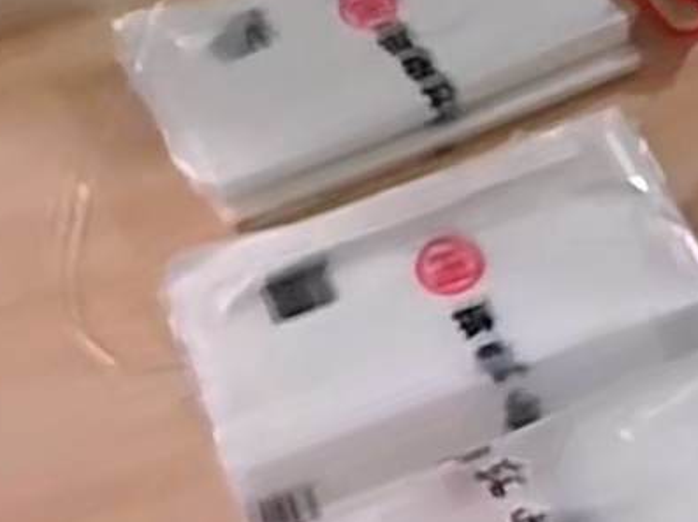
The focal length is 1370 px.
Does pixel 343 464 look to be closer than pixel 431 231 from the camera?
Yes

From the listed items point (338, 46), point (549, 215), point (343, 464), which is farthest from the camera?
point (338, 46)

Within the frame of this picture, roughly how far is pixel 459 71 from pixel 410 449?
269 mm

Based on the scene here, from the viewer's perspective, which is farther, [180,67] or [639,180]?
[180,67]

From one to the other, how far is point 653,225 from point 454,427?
175 mm

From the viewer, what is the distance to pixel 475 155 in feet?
2.78

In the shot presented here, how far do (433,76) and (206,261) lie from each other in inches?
7.34

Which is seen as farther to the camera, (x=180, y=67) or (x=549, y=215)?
(x=180, y=67)

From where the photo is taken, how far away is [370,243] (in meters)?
0.82

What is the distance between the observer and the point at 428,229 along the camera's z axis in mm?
818

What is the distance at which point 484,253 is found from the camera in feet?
2.62

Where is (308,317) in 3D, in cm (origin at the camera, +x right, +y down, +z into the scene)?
(-2.3, 3.2, 78.4)

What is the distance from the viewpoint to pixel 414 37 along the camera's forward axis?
0.89m

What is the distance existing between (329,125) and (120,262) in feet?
0.50

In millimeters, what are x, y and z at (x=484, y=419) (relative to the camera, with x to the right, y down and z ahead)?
(73, 85, 730)

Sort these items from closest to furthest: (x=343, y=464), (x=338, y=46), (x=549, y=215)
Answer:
1. (x=343, y=464)
2. (x=549, y=215)
3. (x=338, y=46)

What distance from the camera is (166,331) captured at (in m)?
0.81

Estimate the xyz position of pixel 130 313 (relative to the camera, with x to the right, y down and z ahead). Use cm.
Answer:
(-12.7, 3.1, 81.5)

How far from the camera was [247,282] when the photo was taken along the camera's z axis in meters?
0.80

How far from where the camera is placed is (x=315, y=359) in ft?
2.50

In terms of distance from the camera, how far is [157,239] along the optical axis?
2.752ft

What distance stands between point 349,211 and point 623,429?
260 mm

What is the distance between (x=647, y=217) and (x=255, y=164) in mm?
240
